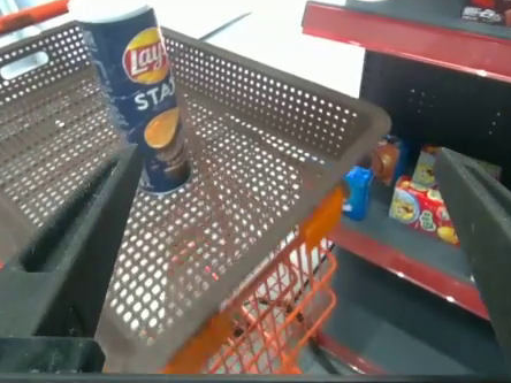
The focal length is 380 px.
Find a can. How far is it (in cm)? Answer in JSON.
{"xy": [121, 30], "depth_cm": 28.5}
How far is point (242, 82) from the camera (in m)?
0.488
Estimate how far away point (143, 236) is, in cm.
38.3
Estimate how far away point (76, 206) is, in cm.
9.9
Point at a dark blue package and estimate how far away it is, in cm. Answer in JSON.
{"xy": [361, 186], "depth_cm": 69.7}
